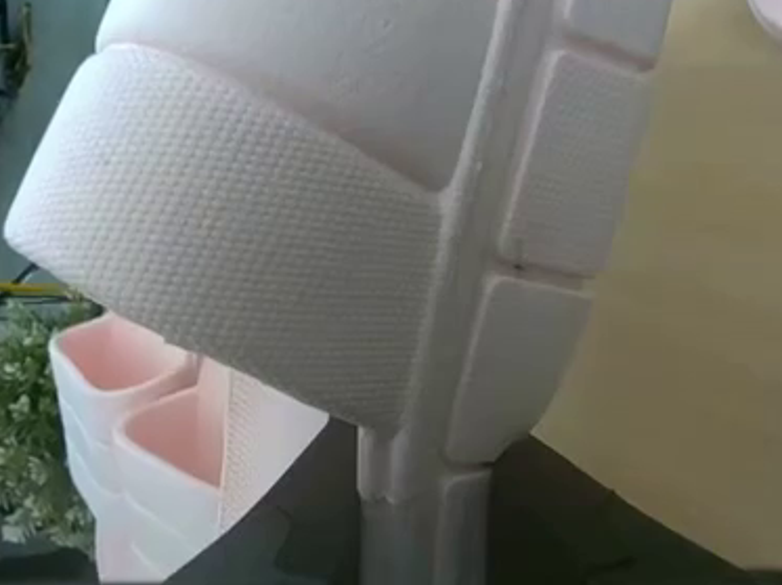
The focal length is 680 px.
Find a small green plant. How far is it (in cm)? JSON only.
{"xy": [9, 477], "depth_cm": 41.3}
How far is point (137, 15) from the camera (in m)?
0.076
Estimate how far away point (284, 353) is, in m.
0.076
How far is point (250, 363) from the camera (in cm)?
7.5
